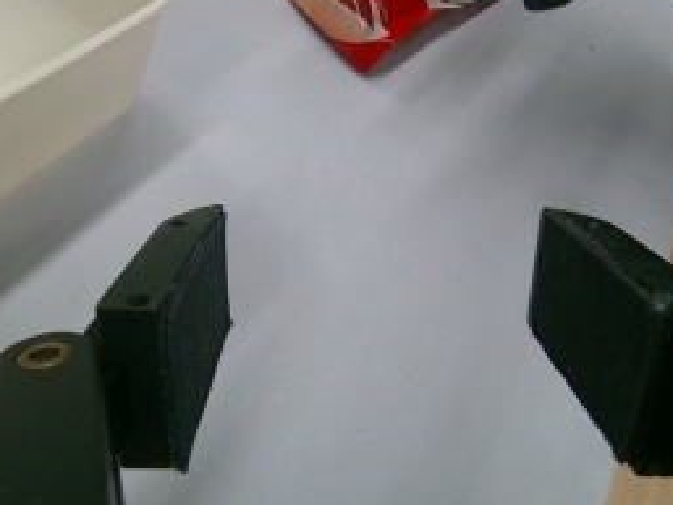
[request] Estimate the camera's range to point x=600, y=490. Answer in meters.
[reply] Close to 0.19 meters.
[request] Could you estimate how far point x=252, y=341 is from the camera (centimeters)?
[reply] Looks like 17 centimeters.
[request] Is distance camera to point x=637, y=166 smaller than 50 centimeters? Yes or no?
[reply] yes
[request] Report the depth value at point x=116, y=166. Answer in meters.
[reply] That's 0.18 meters.
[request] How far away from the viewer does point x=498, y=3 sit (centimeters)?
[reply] 31 centimeters from the camera.
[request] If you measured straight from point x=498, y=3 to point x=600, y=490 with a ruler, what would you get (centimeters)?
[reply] My estimate is 25 centimeters.
